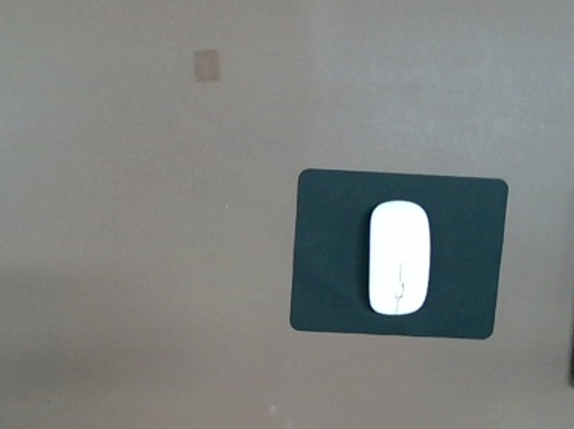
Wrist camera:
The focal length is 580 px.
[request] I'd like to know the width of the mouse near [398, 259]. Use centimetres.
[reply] I'd put it at 5.9 cm.
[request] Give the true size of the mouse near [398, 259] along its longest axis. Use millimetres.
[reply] It's about 114 mm long.
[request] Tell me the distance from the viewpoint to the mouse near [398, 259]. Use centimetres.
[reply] The mouse near [398, 259] sits about 56.3 cm away.
